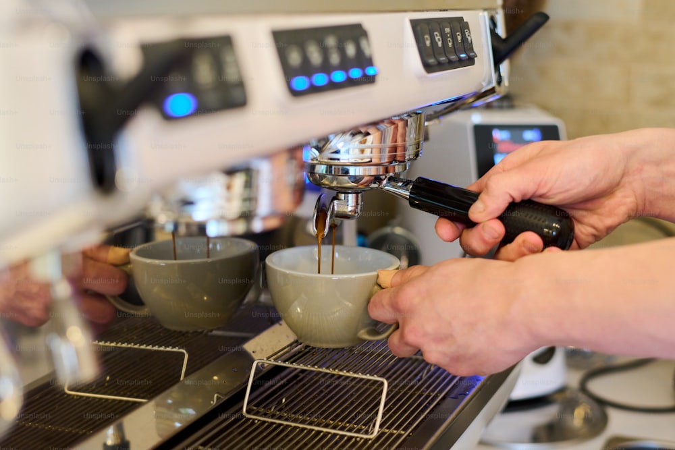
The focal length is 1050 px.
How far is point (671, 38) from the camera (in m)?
1.339
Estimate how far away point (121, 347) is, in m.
0.723
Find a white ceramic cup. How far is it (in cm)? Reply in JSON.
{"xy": [327, 293], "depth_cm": 76.4}
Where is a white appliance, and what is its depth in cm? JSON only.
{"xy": [464, 166], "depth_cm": 116.1}
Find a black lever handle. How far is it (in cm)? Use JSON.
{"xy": [511, 217], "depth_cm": 76.0}
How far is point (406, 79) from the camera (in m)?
0.687
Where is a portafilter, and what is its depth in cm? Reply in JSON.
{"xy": [425, 194], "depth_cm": 78.0}
